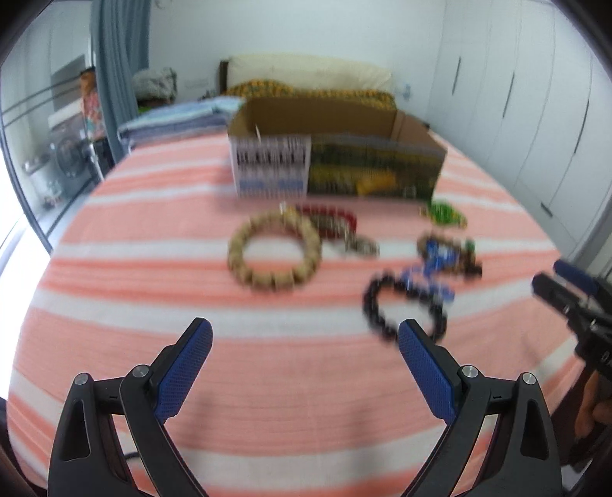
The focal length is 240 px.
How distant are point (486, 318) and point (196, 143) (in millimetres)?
547

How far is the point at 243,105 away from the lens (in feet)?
1.068

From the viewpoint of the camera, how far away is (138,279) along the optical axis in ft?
0.605

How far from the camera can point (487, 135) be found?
62.01 inches

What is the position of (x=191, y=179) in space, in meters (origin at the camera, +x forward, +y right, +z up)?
(0.313, -0.168, 0.103)

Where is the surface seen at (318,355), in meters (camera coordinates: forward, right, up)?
(0.156, 0.009, -0.075)

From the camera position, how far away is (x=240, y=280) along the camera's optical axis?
0.191 m

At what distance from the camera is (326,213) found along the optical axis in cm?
26.5

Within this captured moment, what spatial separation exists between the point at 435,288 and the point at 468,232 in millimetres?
138

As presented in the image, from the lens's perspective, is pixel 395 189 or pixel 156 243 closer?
pixel 156 243

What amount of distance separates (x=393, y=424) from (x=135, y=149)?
2.101 feet

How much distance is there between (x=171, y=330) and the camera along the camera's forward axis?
0.156 meters

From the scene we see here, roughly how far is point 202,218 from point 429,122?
304.7cm

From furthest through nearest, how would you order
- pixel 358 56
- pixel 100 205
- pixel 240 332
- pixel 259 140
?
1. pixel 358 56
2. pixel 100 205
3. pixel 259 140
4. pixel 240 332

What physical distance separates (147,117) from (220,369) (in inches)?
25.31

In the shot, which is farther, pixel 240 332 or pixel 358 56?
pixel 358 56

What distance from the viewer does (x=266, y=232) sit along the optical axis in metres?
0.241

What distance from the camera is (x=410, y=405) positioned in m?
0.128

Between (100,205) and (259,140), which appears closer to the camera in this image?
(259,140)

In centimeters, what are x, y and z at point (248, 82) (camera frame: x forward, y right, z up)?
(168.2, -49.8, 145.9)

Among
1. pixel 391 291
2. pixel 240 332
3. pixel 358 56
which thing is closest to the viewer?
pixel 240 332

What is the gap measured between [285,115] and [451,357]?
0.425m

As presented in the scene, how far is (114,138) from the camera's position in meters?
1.126
